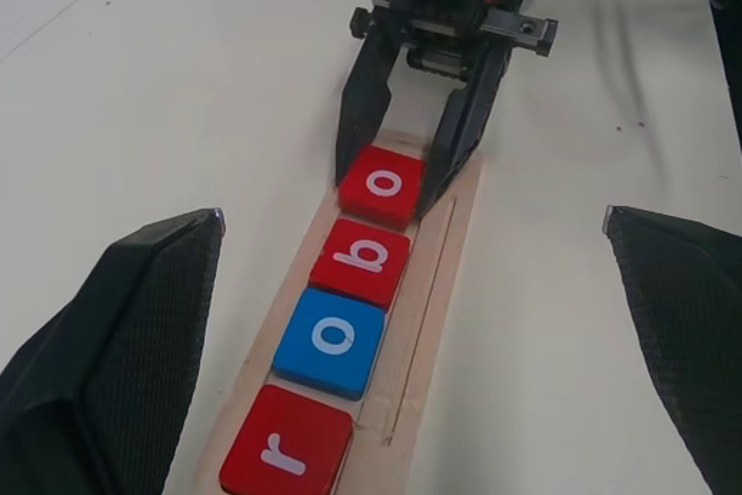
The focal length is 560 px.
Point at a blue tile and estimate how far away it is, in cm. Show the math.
Pixel: (330, 341)
Edges: (315, 386), (344, 298)
Span in the image = sqrt((344 - 315)**2 + (386 - 298)**2) = 93 px
Actual span ~ 3.2 cm
Depth = focal length * actual span / span in the image = 560 * 3.2 / 93 = 19.3 cm
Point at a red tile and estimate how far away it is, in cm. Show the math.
Pixel: (286, 455)
Edges: (240, 435), (336, 471)
Span in the image = sqrt((336 - 240)**2 + (471 - 435)**2) = 103 px
Actual span ~ 3.1 cm
Depth = focal length * actual span / span in the image = 560 * 3.1 / 103 = 16.9 cm
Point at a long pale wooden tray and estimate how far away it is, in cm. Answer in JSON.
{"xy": [368, 488], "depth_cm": 16.4}
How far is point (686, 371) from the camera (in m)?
0.079
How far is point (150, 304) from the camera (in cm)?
7.1
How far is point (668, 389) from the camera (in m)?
0.084
